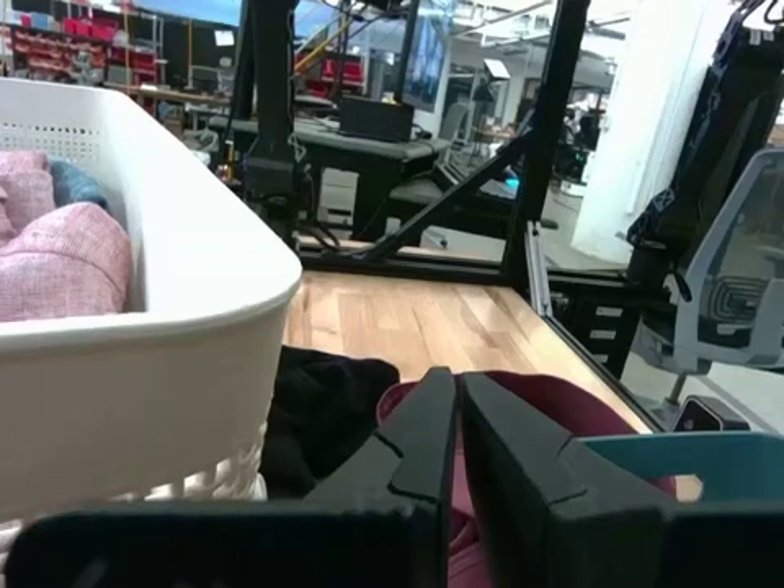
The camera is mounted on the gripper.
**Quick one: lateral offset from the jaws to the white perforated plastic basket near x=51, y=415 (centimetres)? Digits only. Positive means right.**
-7.1

